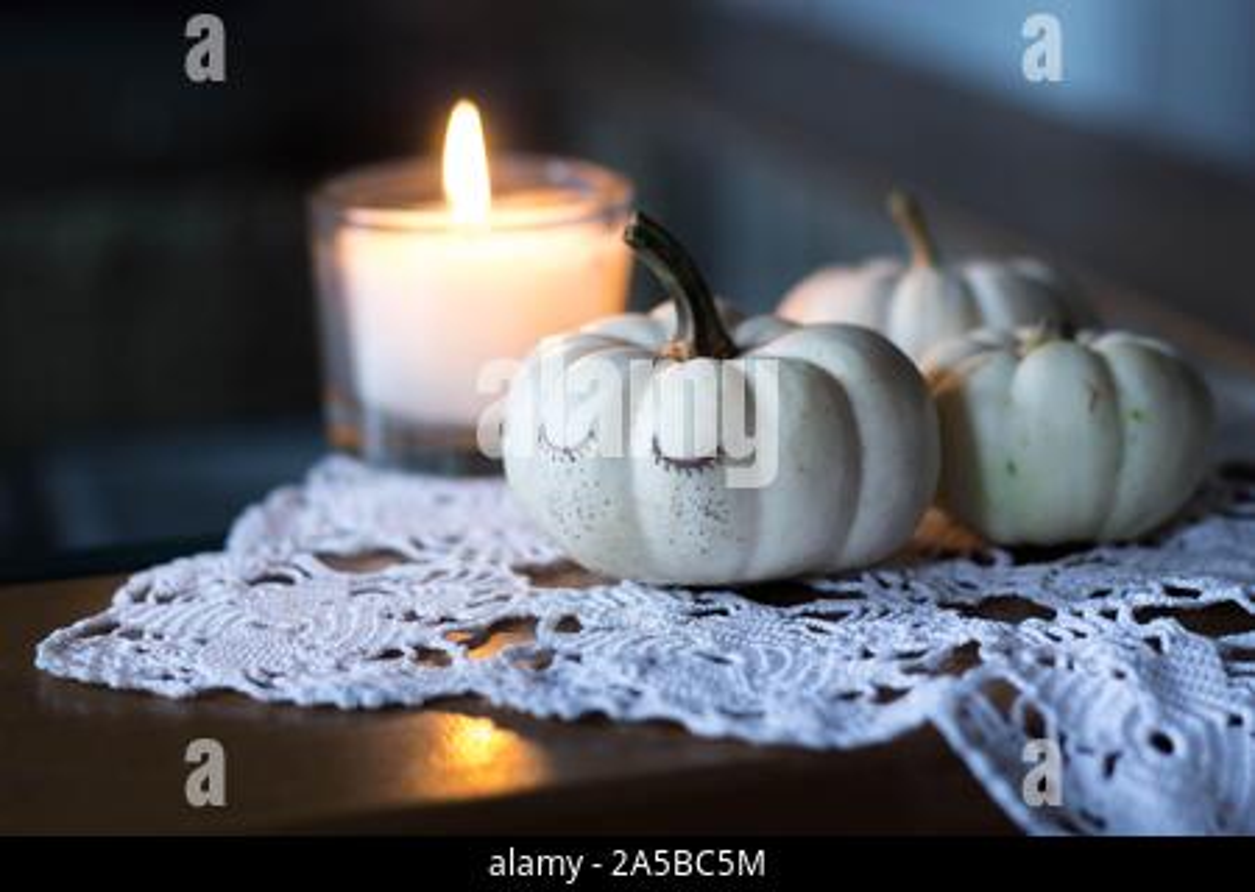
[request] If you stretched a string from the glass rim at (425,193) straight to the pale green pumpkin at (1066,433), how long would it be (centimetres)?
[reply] Around 20.6 cm.
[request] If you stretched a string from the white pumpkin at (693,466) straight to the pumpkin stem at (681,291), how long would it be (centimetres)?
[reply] Around 3.9 cm.
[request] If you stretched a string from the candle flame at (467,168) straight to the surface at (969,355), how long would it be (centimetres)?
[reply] Around 13.5 cm.
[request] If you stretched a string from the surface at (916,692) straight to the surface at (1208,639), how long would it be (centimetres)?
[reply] Around 6.4 cm.
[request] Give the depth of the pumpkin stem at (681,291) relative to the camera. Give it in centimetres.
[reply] Around 62.4 cm.
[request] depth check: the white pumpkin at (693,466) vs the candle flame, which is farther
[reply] The candle flame.
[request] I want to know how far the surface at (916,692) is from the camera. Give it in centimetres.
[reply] Around 56.3 cm.
